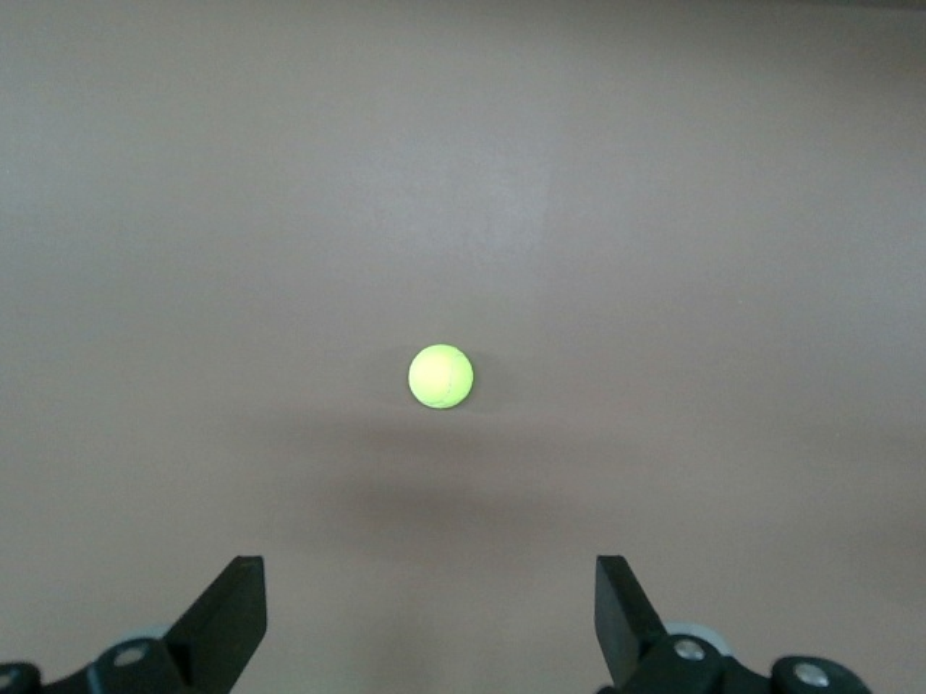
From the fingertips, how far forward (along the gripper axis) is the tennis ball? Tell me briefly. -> 40.1 centimeters.
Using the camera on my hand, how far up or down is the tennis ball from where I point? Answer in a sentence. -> Shift 1.1 centimeters up to line up.
